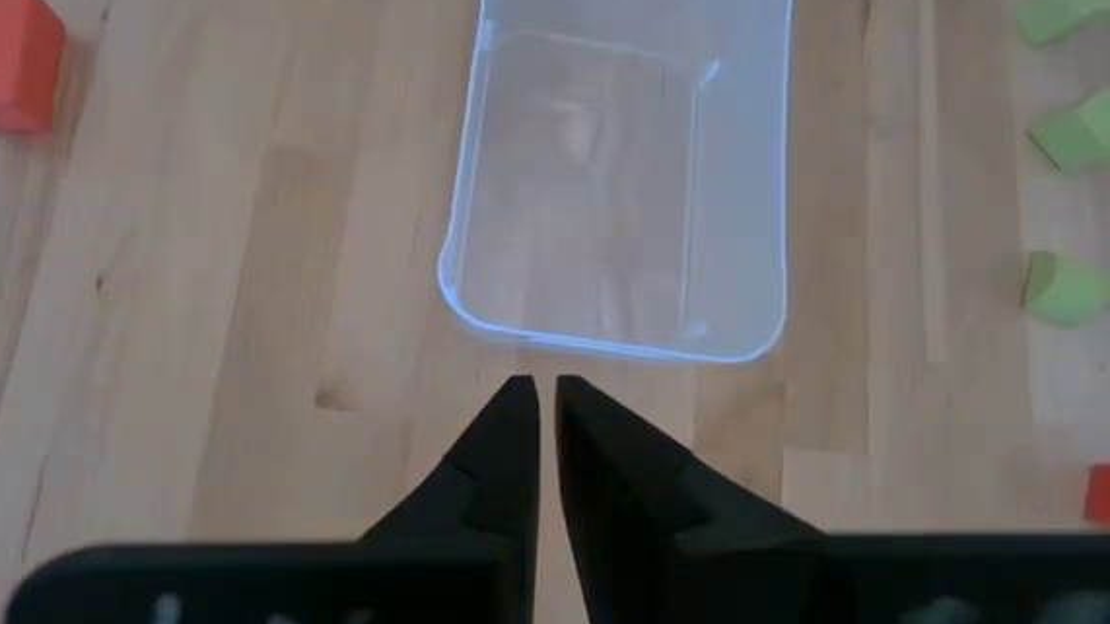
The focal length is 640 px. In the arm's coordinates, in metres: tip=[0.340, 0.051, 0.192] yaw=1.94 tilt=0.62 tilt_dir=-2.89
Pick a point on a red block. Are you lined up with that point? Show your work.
Red block: at (1099, 475)
Where the gripper would land if it went straight down: (471, 454)
Offset right in the picture ≈ 0.335 m
Offset up in the picture ≈ -0.007 m
Picture right, in the arm's axes = (cos(yaw), sin(yaw)) = (cos(1.94), sin(1.94)) = (-0.361, 0.933)
Picture up, in the arm's axes = (-sin(yaw), cos(yaw)) = (-0.933, -0.361)
Move = offset right × picture right + offset up × picture up = 0.335 × (-0.361, 0.933) + (-0.007) × (-0.933, -0.361) = (-0.114, 0.315) m
Target = tip + move = (0.340, 0.051) + (-0.114, 0.315) = (0.226, 0.366) m
Length of the move = √((-0.114)² + 0.315²) = 0.335 m
Lined up (within 0.02 m)? 0.335 ≥ 0.02, so no
